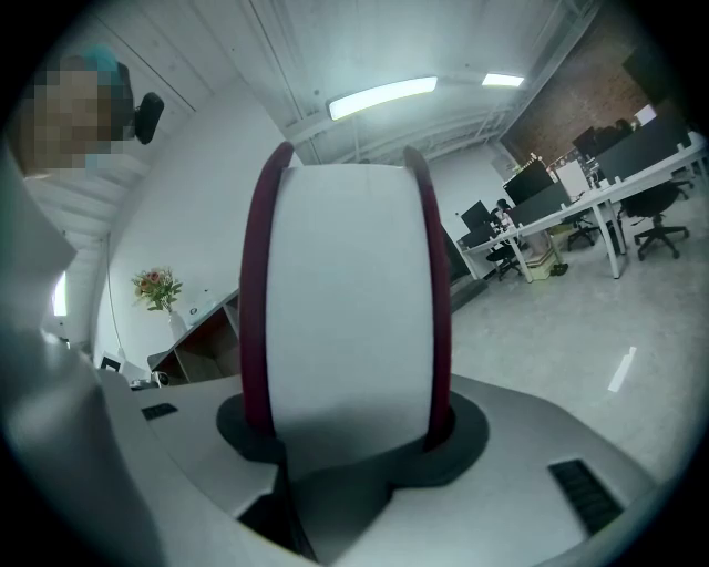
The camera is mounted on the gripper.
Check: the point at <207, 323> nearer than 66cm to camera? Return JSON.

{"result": true}

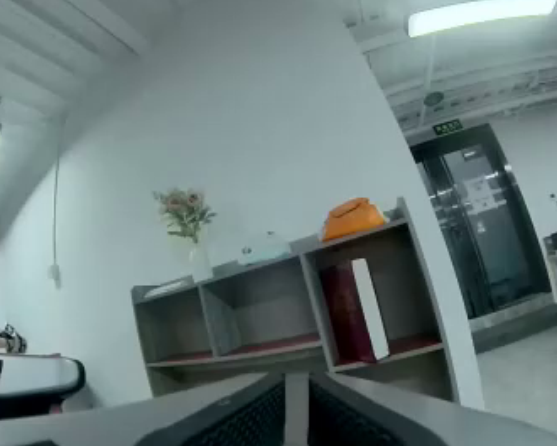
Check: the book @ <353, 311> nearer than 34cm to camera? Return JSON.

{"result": false}

